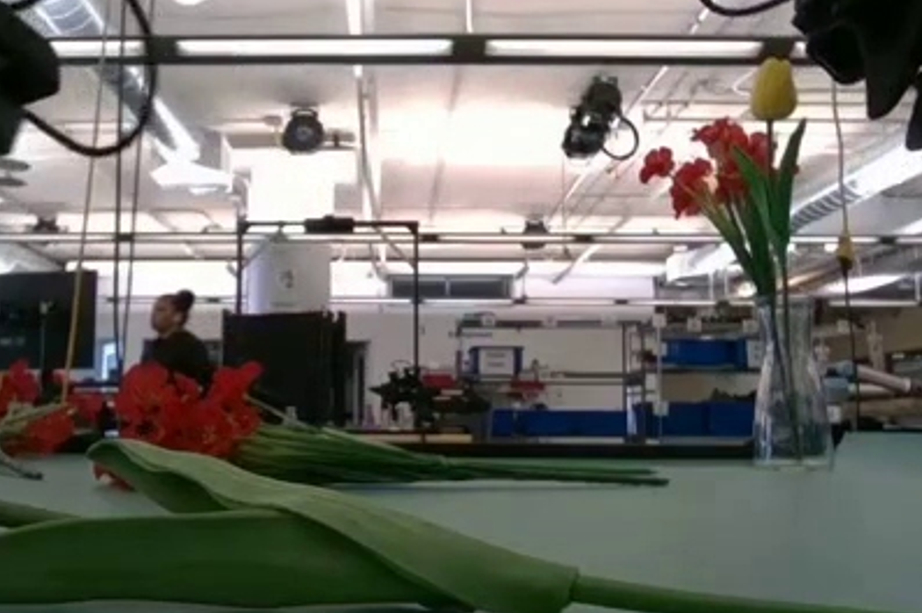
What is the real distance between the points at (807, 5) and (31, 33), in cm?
45.9
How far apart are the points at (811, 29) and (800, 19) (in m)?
0.010
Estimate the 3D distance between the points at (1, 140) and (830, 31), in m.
0.515
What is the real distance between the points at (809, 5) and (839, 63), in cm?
4.6
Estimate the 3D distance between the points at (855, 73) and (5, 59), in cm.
51.2
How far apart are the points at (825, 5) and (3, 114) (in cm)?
50.6
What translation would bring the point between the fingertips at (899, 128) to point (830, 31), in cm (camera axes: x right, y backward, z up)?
0.4, -7.1, 8.2
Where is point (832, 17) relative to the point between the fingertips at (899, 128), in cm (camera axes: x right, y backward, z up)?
0.2, -6.5, 8.9
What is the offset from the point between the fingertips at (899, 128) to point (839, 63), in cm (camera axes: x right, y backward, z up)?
1.9, -8.6, 6.7
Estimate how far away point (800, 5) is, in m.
0.484
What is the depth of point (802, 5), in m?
0.483
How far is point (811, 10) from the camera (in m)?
0.484
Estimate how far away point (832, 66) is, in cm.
50.2
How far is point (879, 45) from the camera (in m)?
0.417
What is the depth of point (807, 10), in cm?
48.5
